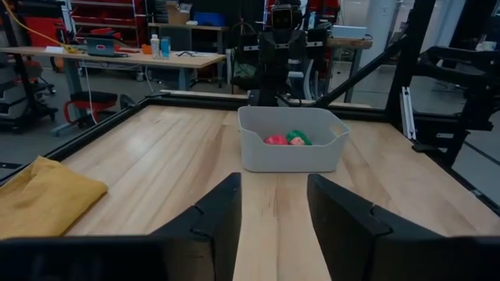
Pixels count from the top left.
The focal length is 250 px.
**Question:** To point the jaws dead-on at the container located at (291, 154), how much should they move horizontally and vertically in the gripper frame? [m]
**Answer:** right by 0.057, down by 0.114

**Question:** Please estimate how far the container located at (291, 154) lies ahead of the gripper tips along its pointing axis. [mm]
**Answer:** 313

